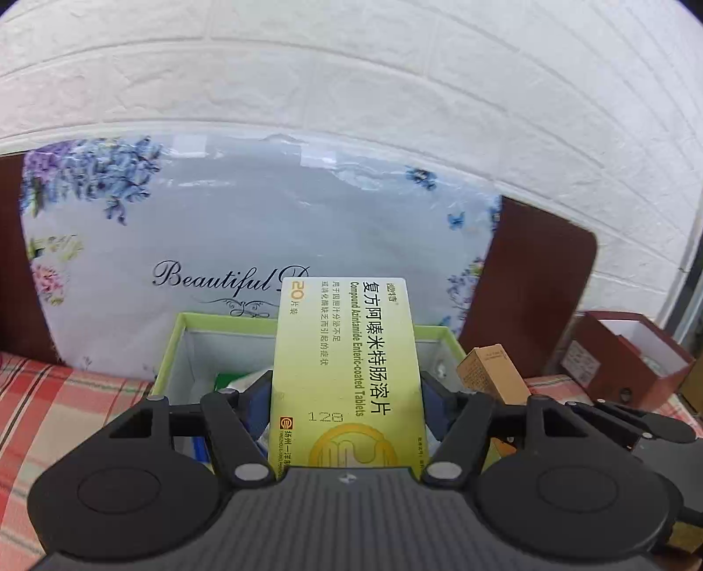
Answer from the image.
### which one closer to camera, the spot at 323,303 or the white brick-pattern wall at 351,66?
The spot at 323,303

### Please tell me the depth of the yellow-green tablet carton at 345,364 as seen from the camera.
13.3cm

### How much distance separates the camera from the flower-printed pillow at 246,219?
25.7cm

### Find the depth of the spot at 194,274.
26.9cm

